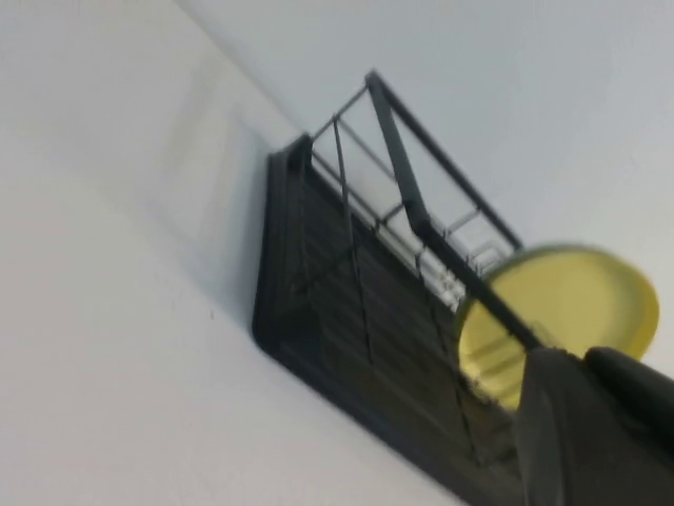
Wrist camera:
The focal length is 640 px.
### Would you say point (193, 463) or the yellow plate @ (565, 316) is farther from the camera?
yellow plate @ (565, 316)

### Give the range difference of point (516, 120) relative to point (111, 190). Answer in m. Number only.
0.361

### In terms of depth, which comes first from the camera: point (254, 488) or point (281, 305)?
point (254, 488)

### Is point (179, 231) located more distant from the camera compared to point (106, 461)?
yes

### distance point (254, 488) and the yellow plate @ (565, 316)
Answer in m. Number only.
0.386

### Please give distance of point (281, 305) from point (111, 190). Answer in m. Number only.
0.131

